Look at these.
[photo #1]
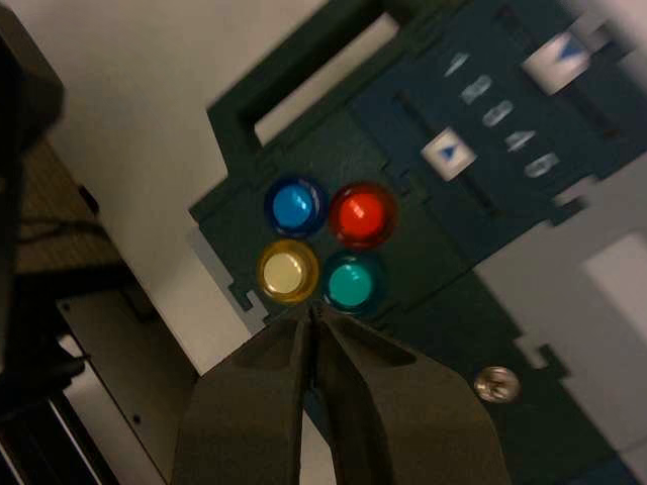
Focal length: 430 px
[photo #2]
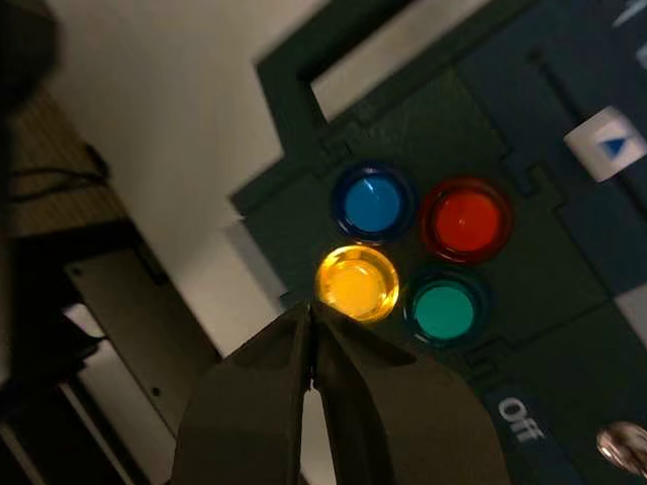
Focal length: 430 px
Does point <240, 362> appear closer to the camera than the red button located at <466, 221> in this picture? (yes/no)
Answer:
Yes.
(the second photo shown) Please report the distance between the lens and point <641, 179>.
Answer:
Close to 0.152 m.
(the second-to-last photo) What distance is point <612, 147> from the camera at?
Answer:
Depth: 0.193 m.
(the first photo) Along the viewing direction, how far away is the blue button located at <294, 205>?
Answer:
0.213 m or so.
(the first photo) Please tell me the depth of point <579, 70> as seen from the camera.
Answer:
Roughly 0.193 m.
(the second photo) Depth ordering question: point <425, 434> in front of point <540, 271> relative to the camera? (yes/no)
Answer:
Yes.
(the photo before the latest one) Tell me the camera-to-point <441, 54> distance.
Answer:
The camera is 0.203 m from point <441, 54>.
